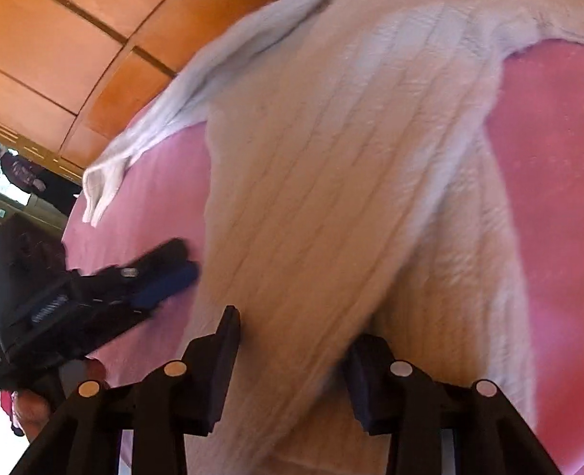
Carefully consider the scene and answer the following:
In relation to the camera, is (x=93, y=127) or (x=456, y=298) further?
(x=93, y=127)

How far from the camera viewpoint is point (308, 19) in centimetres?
23.9

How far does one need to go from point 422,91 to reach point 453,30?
0.070m

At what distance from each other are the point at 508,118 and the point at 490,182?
0.143 feet

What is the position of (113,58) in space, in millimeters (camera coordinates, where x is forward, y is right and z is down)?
(483, -400, -406)

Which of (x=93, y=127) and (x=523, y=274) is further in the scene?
(x=93, y=127)

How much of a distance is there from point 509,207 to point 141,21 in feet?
2.062

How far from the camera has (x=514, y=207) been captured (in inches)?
4.22

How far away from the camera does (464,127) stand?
0.421 feet

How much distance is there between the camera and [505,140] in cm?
11.7

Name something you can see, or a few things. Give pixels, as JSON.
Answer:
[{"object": "pink bed cover", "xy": [581, 171]}, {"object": "cream cable-knit sweater", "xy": [356, 151]}]

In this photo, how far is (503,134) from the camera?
0.389ft

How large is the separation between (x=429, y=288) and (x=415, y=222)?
3.1 cm

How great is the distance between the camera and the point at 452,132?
13.0cm

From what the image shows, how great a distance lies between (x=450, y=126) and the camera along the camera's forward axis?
13.1 cm

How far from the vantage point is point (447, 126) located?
13.1 cm

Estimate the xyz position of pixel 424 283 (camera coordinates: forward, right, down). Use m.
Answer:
(0.127, 0.062, 0.021)

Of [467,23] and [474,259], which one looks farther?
[467,23]
